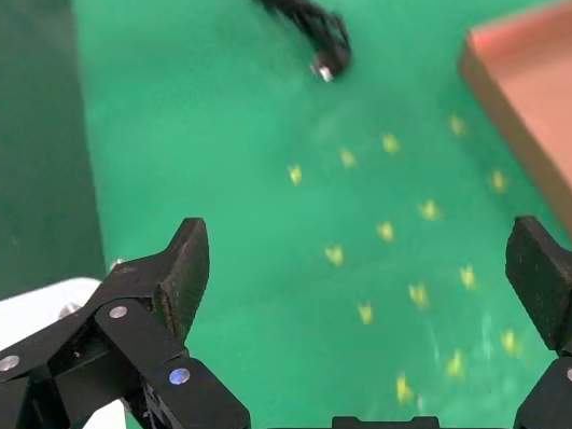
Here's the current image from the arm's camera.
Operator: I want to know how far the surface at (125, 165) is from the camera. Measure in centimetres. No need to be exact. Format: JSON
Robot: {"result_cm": 45}
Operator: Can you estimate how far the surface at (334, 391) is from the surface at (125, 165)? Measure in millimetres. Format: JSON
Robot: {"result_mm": 272}
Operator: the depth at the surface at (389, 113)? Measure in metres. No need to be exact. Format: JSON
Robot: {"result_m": 0.46}
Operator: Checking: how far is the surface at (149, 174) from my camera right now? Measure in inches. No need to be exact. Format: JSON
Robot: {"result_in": 17}
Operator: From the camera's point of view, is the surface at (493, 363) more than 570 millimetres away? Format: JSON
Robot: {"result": false}
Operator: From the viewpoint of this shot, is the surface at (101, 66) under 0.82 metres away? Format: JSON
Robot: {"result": true}
